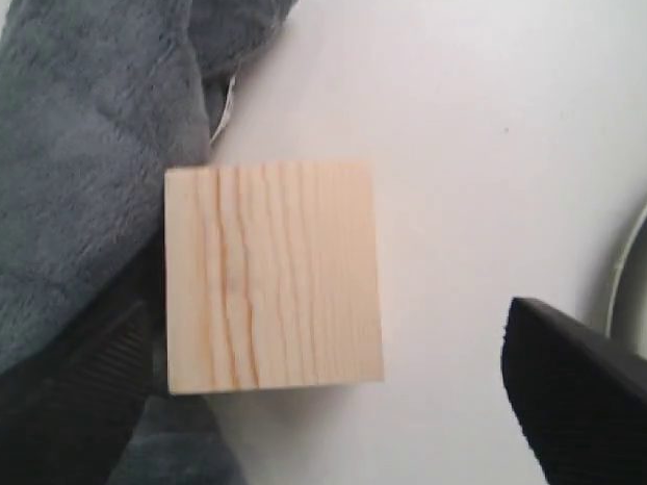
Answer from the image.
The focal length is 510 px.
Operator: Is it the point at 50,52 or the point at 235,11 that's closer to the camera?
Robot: point at 50,52
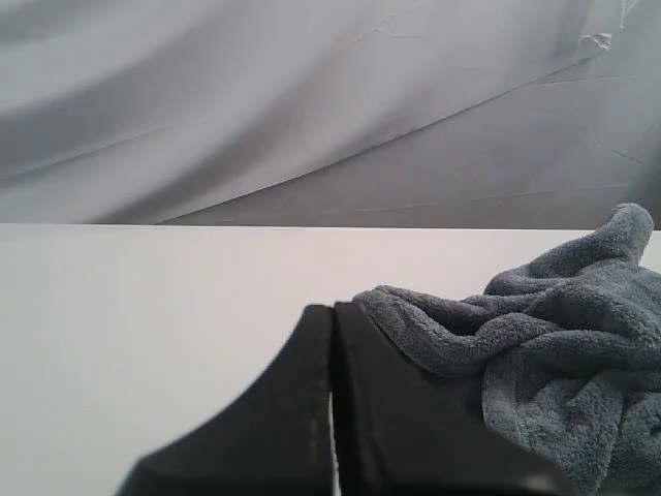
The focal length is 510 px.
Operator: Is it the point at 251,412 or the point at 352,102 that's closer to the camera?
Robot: point at 251,412
